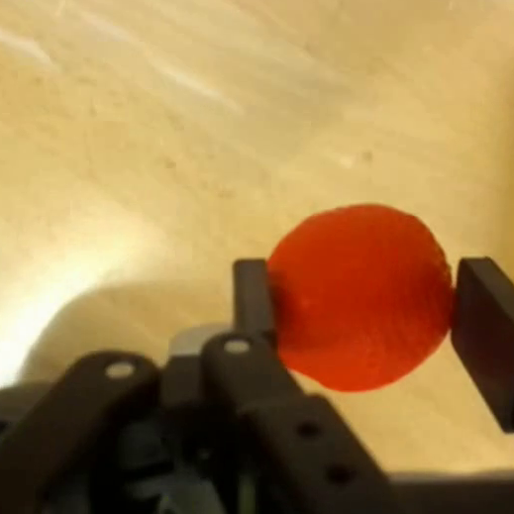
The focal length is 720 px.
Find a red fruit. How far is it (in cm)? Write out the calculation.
Position in the image: (359, 268)
Edges: (351, 206), (374, 387)
Apparent size = √((374 - 351)² + (387 - 206)²) = 182 px
Physical size ≈ 4.4 cm
Depth = focal length × physical size / apparent size = 720 × 4.4 / 182 = 17.4 cm
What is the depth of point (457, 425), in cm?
27.7
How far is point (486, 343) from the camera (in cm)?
15.4
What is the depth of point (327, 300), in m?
0.164
